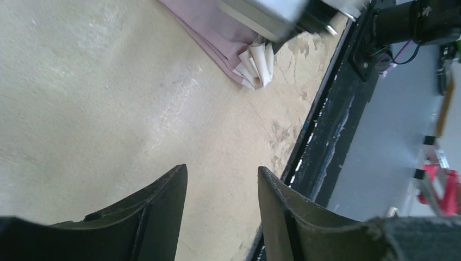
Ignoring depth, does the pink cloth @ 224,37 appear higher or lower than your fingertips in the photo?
higher
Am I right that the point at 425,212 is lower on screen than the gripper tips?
yes
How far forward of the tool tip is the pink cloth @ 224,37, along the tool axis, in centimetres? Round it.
15 cm
